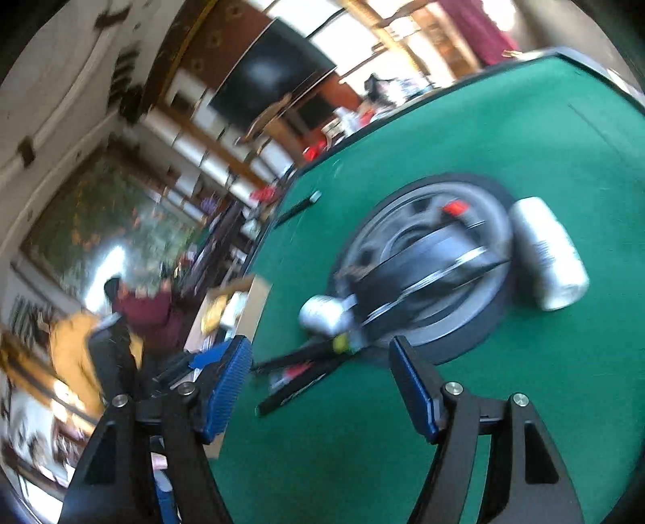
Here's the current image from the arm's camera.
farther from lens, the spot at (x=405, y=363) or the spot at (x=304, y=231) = The spot at (x=304, y=231).
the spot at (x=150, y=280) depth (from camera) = 256.2 centimetres.
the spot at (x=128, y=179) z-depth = 244.8 centimetres.
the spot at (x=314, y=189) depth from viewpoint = 53.5 centimetres.
